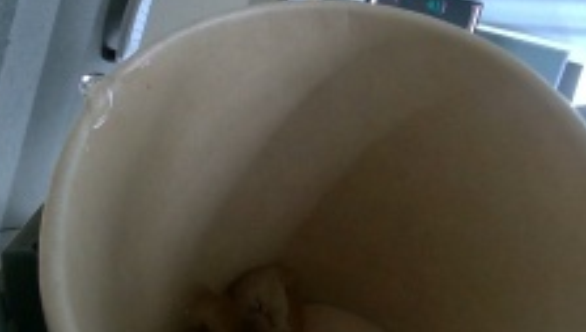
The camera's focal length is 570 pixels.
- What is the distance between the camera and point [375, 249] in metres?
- 0.14 m.
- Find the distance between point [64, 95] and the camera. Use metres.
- 1.79 m.
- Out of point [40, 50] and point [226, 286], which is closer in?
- Point [226, 286].
